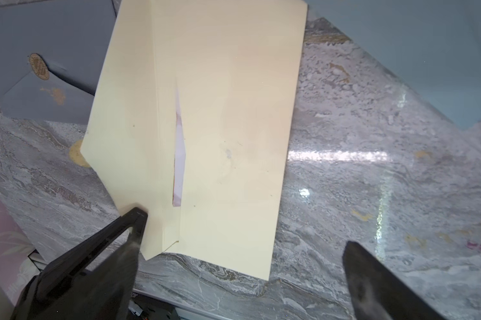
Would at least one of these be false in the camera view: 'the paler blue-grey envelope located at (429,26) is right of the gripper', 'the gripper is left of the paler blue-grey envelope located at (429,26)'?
no
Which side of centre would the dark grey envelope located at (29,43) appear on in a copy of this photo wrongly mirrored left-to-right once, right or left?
right
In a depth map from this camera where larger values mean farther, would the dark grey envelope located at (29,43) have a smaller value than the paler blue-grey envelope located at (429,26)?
no
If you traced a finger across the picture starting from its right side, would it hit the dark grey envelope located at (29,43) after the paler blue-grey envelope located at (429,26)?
yes
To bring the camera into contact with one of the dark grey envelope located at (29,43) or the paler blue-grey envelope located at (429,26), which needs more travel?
the dark grey envelope
